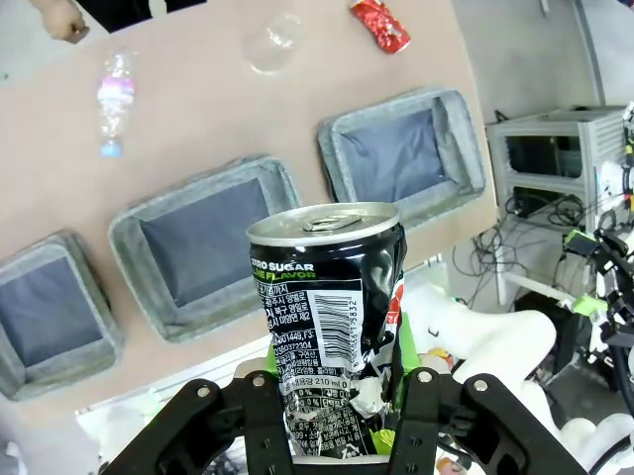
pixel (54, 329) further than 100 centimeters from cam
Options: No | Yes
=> No
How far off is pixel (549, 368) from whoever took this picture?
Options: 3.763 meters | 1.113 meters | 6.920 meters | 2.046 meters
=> 2.046 meters
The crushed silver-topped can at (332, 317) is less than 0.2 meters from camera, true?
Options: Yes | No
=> Yes
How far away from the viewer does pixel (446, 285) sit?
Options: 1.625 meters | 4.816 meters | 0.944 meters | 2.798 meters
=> 0.944 meters
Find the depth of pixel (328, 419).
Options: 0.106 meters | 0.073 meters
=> 0.106 meters
